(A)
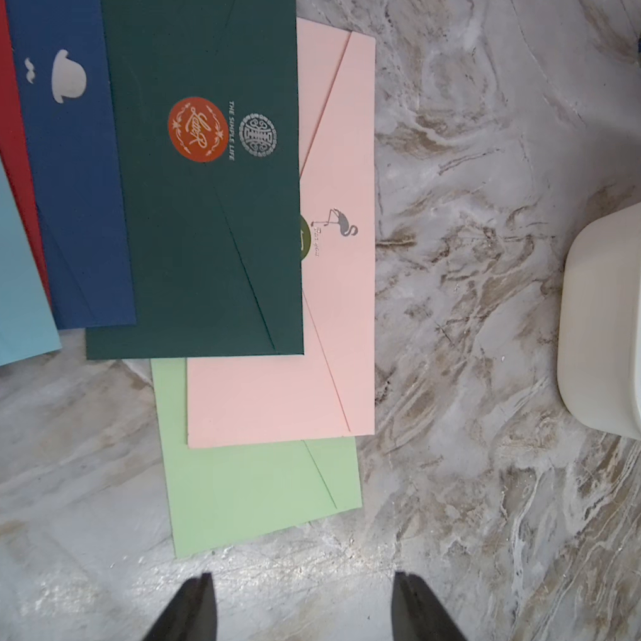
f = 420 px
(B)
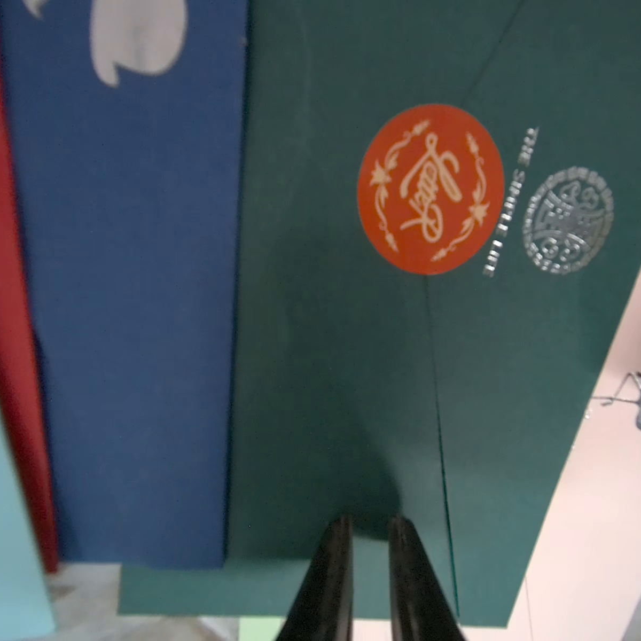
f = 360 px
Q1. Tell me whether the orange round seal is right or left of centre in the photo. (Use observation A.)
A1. left

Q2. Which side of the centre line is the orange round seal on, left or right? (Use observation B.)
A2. right

